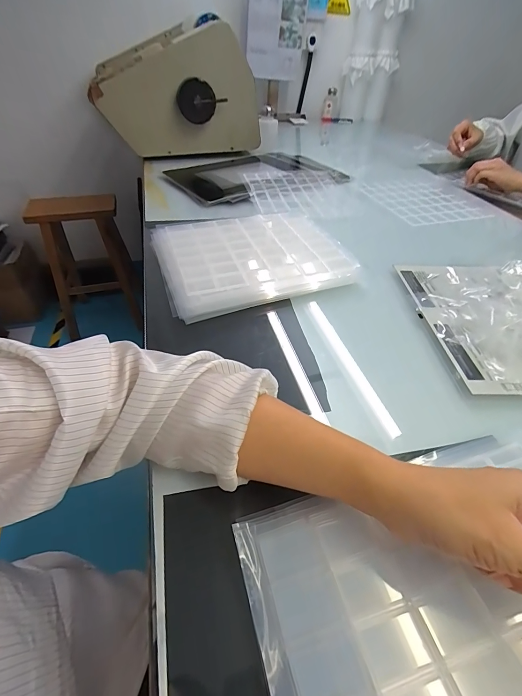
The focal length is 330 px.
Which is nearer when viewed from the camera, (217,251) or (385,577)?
(385,577)

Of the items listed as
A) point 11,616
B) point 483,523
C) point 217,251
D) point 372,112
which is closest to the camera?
point 483,523

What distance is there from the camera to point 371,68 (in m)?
1.33

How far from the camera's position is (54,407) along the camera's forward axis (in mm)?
216

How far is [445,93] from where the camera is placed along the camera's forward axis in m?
1.41

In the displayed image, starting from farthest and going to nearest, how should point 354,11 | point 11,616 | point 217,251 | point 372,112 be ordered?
point 372,112 > point 354,11 > point 217,251 > point 11,616

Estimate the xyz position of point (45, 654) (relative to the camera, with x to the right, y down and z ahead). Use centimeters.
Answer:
(-15.5, 22.1, 23.8)

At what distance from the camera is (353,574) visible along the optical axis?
0.721 ft

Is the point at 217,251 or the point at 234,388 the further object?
the point at 217,251

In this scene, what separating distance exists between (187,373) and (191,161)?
95.5cm

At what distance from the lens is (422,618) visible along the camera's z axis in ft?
0.67

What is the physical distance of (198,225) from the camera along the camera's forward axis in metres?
0.58

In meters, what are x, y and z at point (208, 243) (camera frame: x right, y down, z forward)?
(-0.085, -0.170, 0.534)

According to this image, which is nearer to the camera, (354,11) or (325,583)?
(325,583)

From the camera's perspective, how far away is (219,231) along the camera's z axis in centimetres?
56.6

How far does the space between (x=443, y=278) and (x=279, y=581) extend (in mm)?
480

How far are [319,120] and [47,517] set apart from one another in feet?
5.43

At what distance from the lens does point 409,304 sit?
464 mm

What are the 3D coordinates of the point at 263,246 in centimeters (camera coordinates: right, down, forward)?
(0.4, -17.0, 55.1)

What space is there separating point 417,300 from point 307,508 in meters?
0.34

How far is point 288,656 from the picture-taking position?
195 mm

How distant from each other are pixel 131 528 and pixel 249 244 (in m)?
0.52

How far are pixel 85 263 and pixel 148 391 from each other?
1.94m
